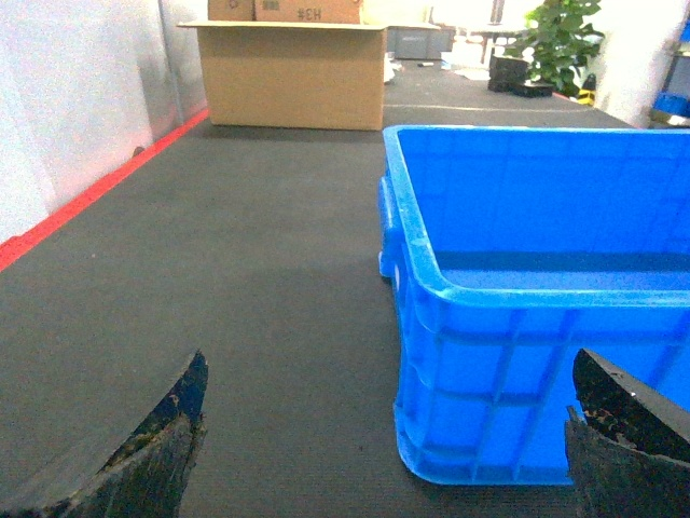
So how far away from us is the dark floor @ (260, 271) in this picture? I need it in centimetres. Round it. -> roughly 54 centimetres
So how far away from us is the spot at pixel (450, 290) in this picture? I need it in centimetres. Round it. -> roughly 22 centimetres
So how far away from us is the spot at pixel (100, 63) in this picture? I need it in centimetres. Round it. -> roughly 82 centimetres
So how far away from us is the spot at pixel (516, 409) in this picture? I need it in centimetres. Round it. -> roughly 27 centimetres
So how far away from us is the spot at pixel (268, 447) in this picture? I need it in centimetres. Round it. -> roughly 33 centimetres
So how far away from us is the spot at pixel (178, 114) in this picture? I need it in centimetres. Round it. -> roughly 118 centimetres
